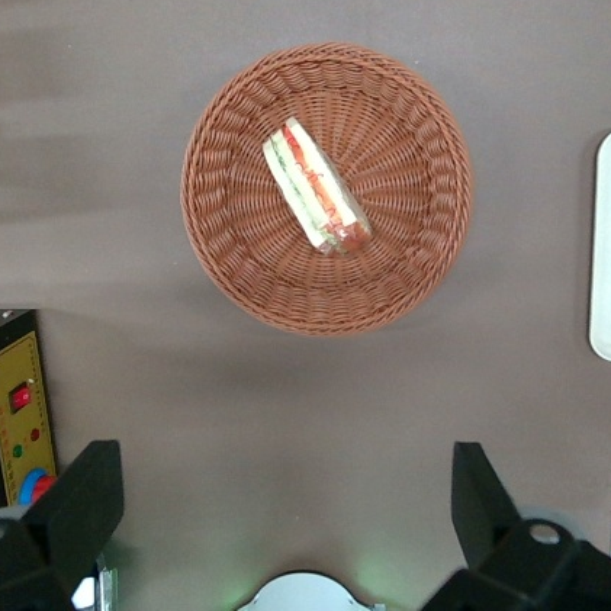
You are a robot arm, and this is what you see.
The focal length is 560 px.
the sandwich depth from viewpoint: 0.520 m
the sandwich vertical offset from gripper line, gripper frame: up: 0.068 m
